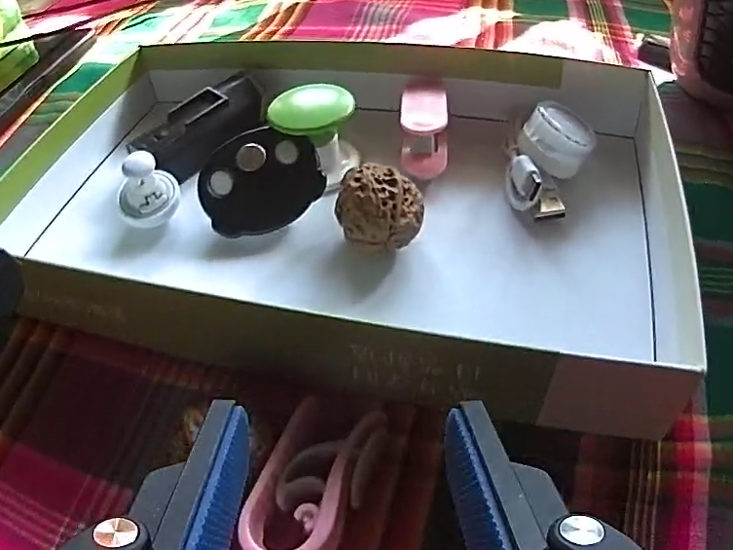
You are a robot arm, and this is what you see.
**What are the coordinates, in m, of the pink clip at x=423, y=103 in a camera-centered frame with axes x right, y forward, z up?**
(0.032, 0.225, 0.063)

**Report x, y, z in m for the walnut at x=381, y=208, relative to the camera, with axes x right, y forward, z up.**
(0.012, 0.185, 0.018)

